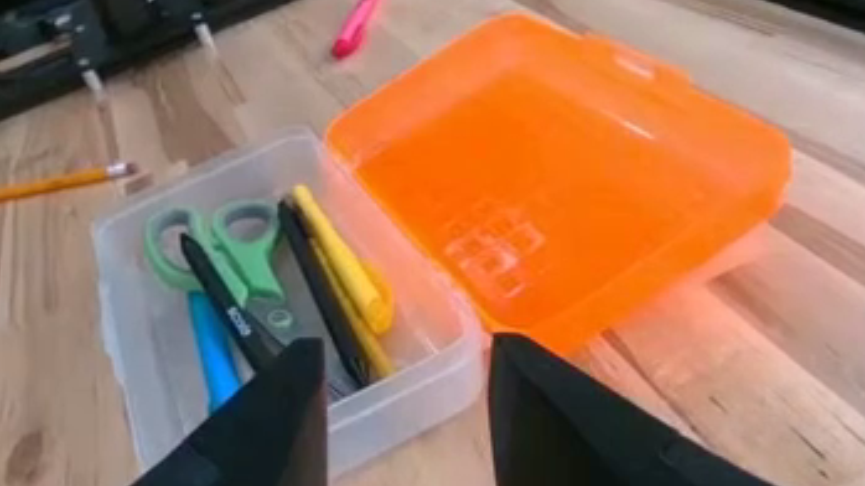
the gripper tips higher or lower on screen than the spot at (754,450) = higher
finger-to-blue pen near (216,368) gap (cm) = 23.9
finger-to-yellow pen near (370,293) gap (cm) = 24.0
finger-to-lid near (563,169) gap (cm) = 30.7
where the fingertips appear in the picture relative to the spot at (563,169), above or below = below
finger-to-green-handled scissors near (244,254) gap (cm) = 29.2
